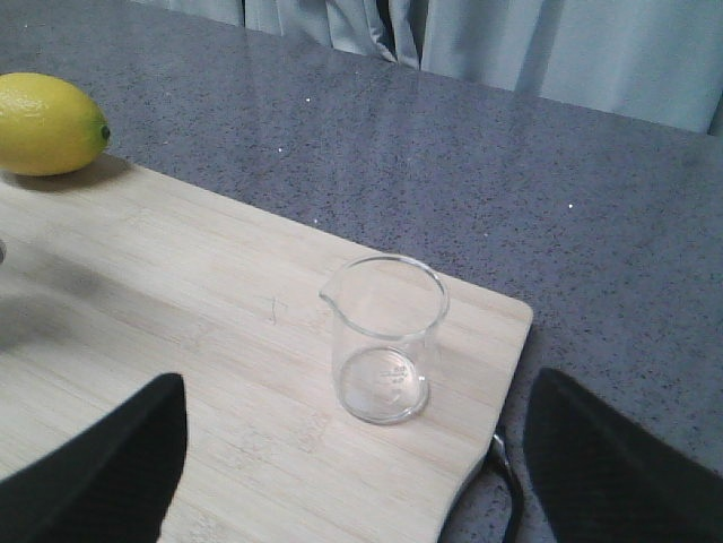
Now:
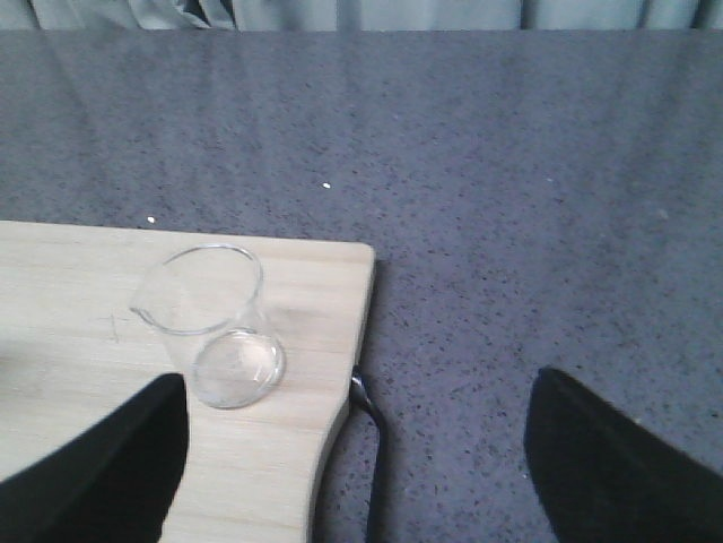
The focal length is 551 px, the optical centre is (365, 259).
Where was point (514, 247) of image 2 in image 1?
[679, 352]
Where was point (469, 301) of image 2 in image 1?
[622, 394]
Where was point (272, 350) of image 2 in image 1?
[419, 379]
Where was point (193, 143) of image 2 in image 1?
[365, 161]
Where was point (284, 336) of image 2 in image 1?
[430, 369]
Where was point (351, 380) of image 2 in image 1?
[493, 437]
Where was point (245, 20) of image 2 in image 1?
[430, 62]
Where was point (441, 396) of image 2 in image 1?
hidden
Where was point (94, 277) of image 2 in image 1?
[262, 259]
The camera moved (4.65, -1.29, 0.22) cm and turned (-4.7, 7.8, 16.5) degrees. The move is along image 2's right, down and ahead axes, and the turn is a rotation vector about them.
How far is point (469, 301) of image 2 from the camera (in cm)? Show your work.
Match in image 1: (622, 394)
Lens distortion: small
Corrected for the turn = (622, 394) rotated by (4.7, -7.8, -16.5) degrees = (553, 279)
Parallax in x = 553 - 469 = 84 px
Pixels from centre = 553 - 365 = 188 px
Depth = (focal length * move right - pixels from centre * move ahead) / parallax = (551 * 4.65 - 188 * 0.22) / 84 = (2562.15 - 41.36) / 84 = 2520.79 / 84 = 30.0 cm
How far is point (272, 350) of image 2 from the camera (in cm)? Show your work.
Match in image 1: (419, 379)
Lens distortion: small
Corrected for the turn = (419, 379) rotated by (4.7, -7.8, -16.5) degrees = (369, 323)
Parallax in x = 369 - 272 = 97 px
Pixels from centre = 369 - 365 = 4 px
Depth = (focal length * move right - pixels from centre * move ahead) / parallax = (551 * 4.65 - 4 * 0.22) / 97 = (2562.15 - 0.88) / 97 = 2561.27 / 97 = 26.4 cm
